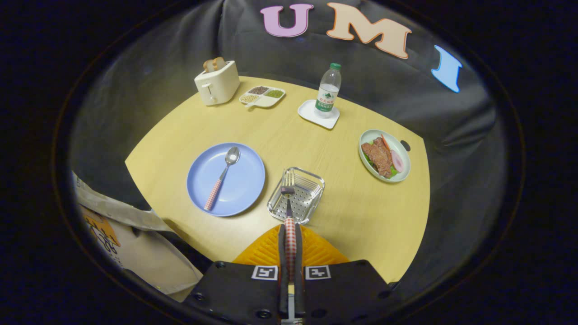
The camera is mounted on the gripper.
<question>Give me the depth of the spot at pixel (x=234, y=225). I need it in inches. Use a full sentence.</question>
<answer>The z-distance from the camera to the spot at pixel (x=234, y=225) is 12.0 inches.</answer>
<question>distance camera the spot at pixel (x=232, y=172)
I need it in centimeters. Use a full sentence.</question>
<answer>From the lens, the spot at pixel (x=232, y=172) is about 36.4 centimeters away.</answer>
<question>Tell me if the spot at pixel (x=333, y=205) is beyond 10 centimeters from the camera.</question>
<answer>yep</answer>
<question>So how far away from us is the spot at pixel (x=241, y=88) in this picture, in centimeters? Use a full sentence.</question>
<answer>The spot at pixel (x=241, y=88) sits 57.6 centimeters from the camera.</answer>
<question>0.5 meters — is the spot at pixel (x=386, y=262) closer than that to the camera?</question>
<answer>yep</answer>
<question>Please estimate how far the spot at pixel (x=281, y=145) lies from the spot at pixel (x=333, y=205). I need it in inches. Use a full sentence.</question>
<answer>distance from the spot at pixel (x=281, y=145) to the spot at pixel (x=333, y=205) is roughly 9.2 inches</answer>
